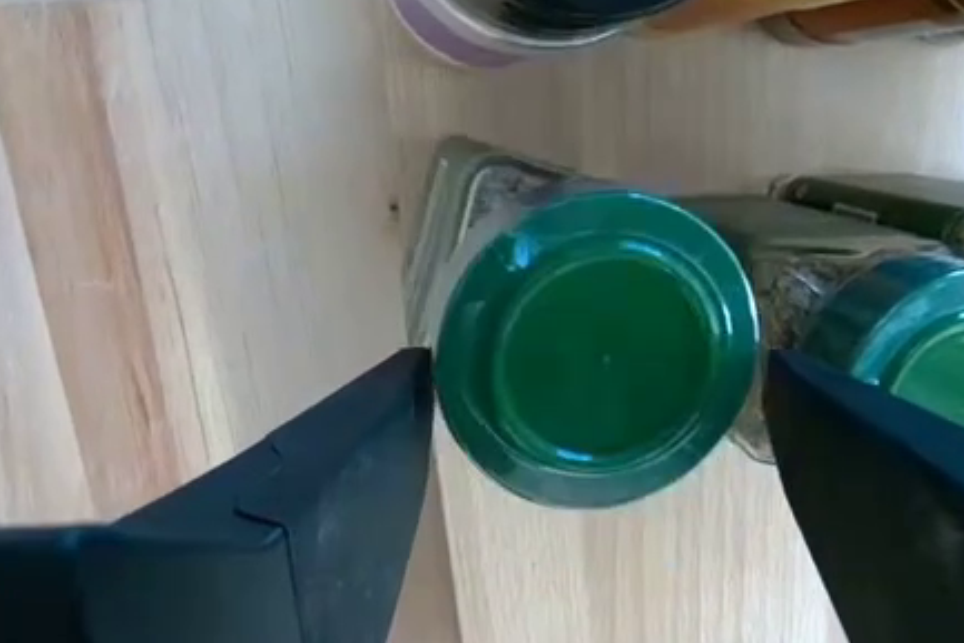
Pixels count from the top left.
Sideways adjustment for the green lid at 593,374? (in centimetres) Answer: 0.3 cm left
